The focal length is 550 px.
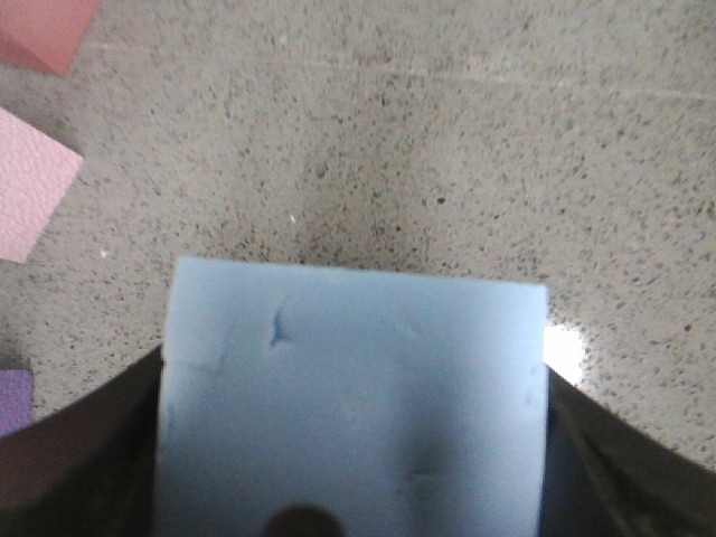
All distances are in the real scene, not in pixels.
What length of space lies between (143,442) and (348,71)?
221 millimetres

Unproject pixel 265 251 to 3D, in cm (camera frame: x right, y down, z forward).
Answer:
(-4.3, 0.3, 25.2)

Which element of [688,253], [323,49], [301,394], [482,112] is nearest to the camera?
[301,394]

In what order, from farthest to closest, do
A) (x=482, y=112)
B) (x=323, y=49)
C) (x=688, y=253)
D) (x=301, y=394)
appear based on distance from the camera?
(x=323, y=49) > (x=482, y=112) > (x=688, y=253) > (x=301, y=394)

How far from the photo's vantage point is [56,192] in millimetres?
270

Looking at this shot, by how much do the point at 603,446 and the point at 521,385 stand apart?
14 millimetres

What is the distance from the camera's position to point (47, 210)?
0.270 m

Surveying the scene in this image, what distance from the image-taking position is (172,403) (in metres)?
0.084

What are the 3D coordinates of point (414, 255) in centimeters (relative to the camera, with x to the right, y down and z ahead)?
(2.5, 0.5, 24.2)

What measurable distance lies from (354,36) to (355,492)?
238 mm

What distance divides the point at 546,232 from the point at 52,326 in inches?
9.01

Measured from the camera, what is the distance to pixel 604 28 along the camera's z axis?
10.06 inches

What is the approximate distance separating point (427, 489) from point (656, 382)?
0.171 m

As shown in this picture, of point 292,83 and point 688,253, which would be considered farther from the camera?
point 292,83

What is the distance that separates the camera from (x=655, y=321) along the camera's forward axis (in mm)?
221

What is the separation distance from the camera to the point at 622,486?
0.072m

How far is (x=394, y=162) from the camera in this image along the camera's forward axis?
0.834 feet

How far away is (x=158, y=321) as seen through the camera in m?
0.251

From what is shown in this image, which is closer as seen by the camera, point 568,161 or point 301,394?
point 301,394

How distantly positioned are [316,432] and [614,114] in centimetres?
21.9

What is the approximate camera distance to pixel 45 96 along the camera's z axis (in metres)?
0.292

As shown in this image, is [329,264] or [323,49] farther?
[323,49]

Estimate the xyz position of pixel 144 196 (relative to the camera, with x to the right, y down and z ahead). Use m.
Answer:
(-0.104, -0.023, 0.269)
